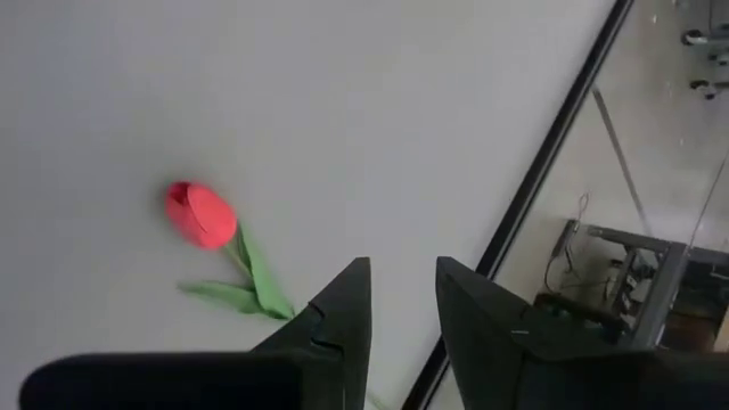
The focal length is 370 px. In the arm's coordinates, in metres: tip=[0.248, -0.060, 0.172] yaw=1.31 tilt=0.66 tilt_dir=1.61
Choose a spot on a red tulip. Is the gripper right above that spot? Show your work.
Red tulip: at (201, 214)
Where the gripper would land: (230, 198)
Error right in the image ≈ -0.023 m
Error up in the image ≈ -0.005 m
Image right, in the arm's axes = (cos(yaw), sin(yaw)) = (cos(1.31), sin(1.31)) = (0.258, 0.966)
Image up, in the arm's axes = (-sin(yaw), cos(yaw)) = (-0.966, 0.258)
Move = error right * image right + error up * image up = -0.023 * (0.258, 0.966) + (-0.005) * (-0.966, 0.258) = (-0.001, -0.024) m
Goal = tip + move = (0.248, -0.060) + (-0.001, -0.024) = (0.247, -0.084) m
Distance to move = sqrt((-0.001)^2 + (-0.024)^2) = 0.024 m
Lined up (within 0.02 m)? 0.024 >= 0.02, so no
